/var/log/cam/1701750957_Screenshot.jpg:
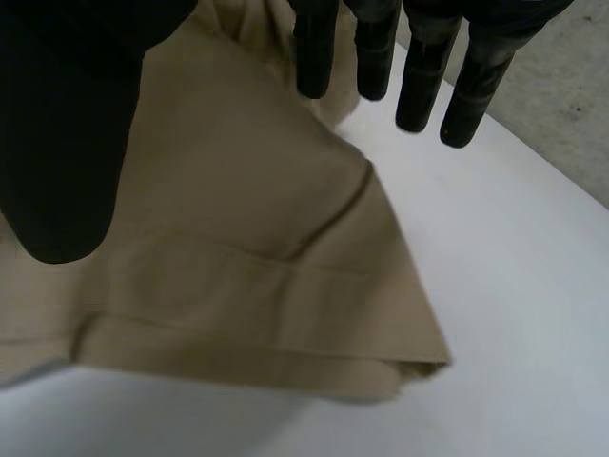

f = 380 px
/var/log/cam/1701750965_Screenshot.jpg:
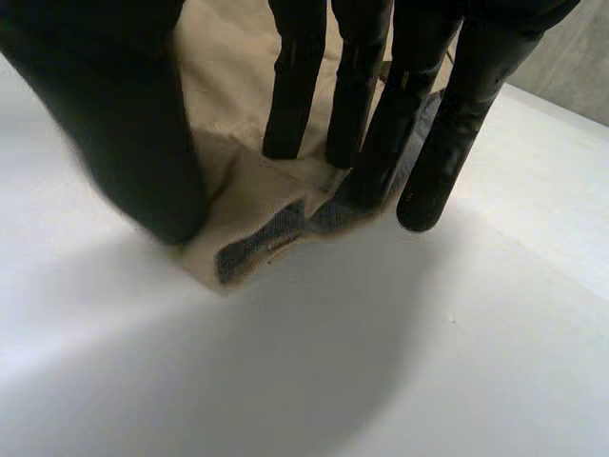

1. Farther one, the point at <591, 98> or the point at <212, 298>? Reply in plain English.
Between the point at <212, 298> and the point at <591, 98>, the one that lies farther from the camera is the point at <591, 98>.
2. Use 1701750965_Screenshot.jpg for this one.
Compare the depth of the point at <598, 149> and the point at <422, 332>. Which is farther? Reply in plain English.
Of the pair the point at <598, 149> and the point at <422, 332>, the one farther out is the point at <598, 149>.
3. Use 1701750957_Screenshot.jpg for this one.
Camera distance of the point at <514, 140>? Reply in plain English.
The picture puts the point at <514, 140> at a depth of 22.5 inches.
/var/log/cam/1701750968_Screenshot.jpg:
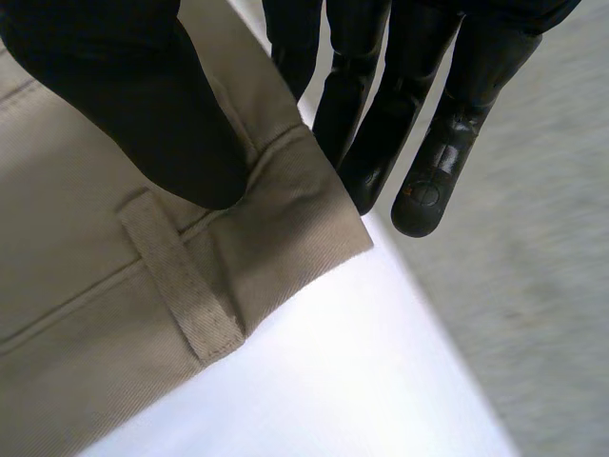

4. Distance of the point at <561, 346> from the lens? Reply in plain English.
From the viewpoint of this photo, the point at <561, 346> is 20.6 inches away.
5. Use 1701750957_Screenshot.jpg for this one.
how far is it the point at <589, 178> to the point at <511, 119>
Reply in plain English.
The distance from the point at <589, 178> to the point at <511, 119> is 5.6 inches.
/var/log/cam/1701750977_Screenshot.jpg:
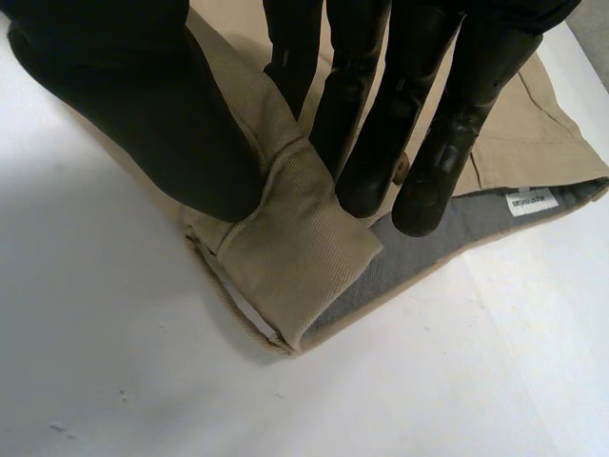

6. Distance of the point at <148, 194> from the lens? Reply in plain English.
The point at <148, 194> lies at roughly 5.7 inches from the camera.
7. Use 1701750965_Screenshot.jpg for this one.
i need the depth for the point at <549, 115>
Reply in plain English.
The depth at the point at <549, 115> is 21.5 inches.
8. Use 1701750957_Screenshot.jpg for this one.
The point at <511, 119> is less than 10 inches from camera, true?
no
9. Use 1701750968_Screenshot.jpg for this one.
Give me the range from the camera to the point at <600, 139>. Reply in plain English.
As far as I can tell, the point at <600, 139> is 18.4 inches from the camera.
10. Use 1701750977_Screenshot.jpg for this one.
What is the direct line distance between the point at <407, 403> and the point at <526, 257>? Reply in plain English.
The point at <407, 403> and the point at <526, 257> are 5.9 inches apart.
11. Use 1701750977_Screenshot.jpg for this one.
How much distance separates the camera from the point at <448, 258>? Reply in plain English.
The picture puts the point at <448, 258> at a depth of 8.4 inches.
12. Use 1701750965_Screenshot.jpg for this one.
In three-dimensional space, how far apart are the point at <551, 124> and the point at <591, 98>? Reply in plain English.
A string stretched from the point at <551, 124> to the point at <591, 98> would measure 4.1 inches.
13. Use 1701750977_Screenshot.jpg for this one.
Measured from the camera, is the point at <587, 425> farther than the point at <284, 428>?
yes
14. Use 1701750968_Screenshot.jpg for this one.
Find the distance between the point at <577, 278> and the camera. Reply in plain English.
As far as I can tell, the point at <577, 278> is 19.8 inches from the camera.
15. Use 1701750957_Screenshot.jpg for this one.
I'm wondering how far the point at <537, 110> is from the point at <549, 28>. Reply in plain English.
Taking depth into account, the point at <549, 28> and the point at <537, 110> are 4.5 inches apart.
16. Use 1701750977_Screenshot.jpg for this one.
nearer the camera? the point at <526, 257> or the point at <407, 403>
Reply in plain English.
Of the point at <526, 257> and the point at <407, 403>, the shallower in depth is the point at <407, 403>.
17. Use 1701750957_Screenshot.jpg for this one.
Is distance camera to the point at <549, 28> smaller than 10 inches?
no
